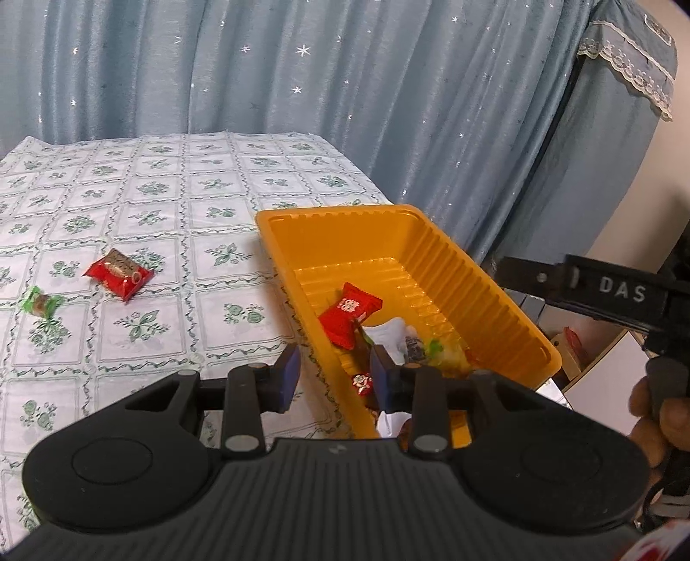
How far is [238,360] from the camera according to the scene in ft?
0.844

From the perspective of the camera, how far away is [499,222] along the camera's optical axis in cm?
123.5

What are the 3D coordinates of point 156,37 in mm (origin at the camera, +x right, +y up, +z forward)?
(-371, 485, 451)

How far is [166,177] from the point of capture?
453 mm

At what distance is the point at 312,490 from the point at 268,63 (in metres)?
0.823

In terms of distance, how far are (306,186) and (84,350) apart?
1.338ft

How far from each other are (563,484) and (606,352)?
139.1cm

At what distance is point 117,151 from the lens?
19.71 inches

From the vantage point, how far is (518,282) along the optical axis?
16.2 centimetres

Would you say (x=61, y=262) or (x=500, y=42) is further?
(x=500, y=42)

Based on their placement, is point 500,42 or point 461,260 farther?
point 500,42

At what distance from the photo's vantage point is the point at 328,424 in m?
0.231

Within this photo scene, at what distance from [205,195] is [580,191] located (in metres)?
1.178

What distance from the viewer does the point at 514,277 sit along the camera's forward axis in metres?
0.165

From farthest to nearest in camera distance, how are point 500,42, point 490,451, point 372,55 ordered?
point 500,42 → point 372,55 → point 490,451

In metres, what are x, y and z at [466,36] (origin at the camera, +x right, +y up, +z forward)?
(0.391, 0.711, 0.719)

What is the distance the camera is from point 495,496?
0.041 m

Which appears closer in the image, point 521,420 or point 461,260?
point 521,420

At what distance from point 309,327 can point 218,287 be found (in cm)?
13.9

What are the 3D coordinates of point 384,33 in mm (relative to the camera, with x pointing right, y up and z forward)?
(129, 656, 700)

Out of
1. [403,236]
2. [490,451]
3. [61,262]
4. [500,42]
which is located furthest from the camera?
[500,42]

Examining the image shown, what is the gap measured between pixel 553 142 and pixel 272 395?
1307 millimetres

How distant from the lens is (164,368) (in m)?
0.231
